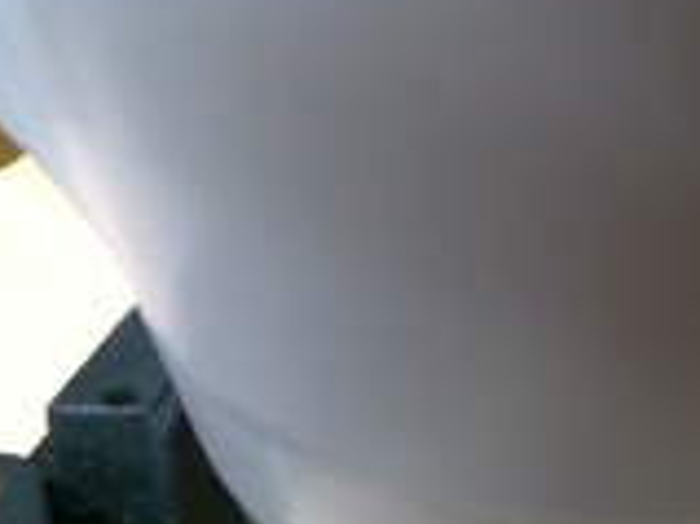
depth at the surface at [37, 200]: 29.0 cm
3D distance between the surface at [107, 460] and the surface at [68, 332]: 18.0 cm
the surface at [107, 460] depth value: 7.3 cm
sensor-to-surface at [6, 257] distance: 27.0 cm
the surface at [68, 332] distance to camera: 24.6 cm
